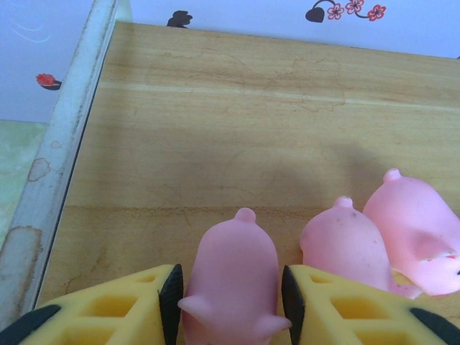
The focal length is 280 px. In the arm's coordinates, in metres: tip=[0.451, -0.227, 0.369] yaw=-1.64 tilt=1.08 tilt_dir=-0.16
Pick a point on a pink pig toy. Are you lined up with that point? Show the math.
Pink pig toy: pixel (231, 273)
Where the gripper would land, going straight down: (233, 260)
Error right in the image ~ -0.003 m
Error up in the image ~ -0.007 m
Image right, in the arm's axes = (cos(yaw), sin(yaw)) = (cos(-1.64), sin(-1.64)) = (-0.069, -0.998)
Image up, in the arm's axes = (-sin(yaw), cos(yaw)) = (0.998, -0.069)
Move = error right * image right + error up * image up = -0.003 * (-0.069, -0.998) + (-0.007) * (0.998, -0.069) = (-0.007, 0.003) m
Target = tip + move = (0.451, -0.227) + (-0.007, 0.003) = (0.444, -0.224) m
Distance to move = sqrt((-0.007)**2 + 0.003**2) = 0.008 m
Lined up (within 0.02 m)? 0.008 < 0.02, so yes
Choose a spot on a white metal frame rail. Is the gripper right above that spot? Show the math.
White metal frame rail: pixel (68, 159)
Where the gripper would land, going straight down: (233, 260)
Error right in the image ~ -0.059 m
Error up in the image ~ 0.030 m
Image right, in the arm's axes = (cos(yaw), sin(yaw)) = (cos(-1.64), sin(-1.64)) = (-0.069, -0.998)
Image up, in the arm's axes = (-sin(yaw), cos(yaw)) = (0.998, -0.069)
Move = error right * image right + error up * image up = -0.059 * (-0.069, -0.998) + 0.030 * (0.998, -0.069) = (0.034, 0.057) m
Target = tip + move = (0.451, -0.227) + (0.034, 0.057) = (0.485, -0.170) m
Distance to move = sqrt(0.034**2 + 0.057**2) = 0.066 m
Lined up (within 0.02 m)? 0.066 >= 0.02, so no
